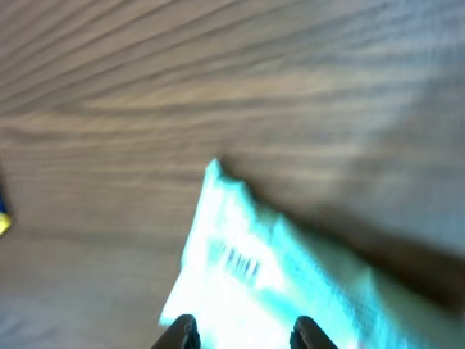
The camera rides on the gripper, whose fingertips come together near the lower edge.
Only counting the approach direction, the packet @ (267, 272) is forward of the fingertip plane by 2.3 inches.
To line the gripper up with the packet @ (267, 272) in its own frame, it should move 0.4 inches to the right and 1.0 inches down.
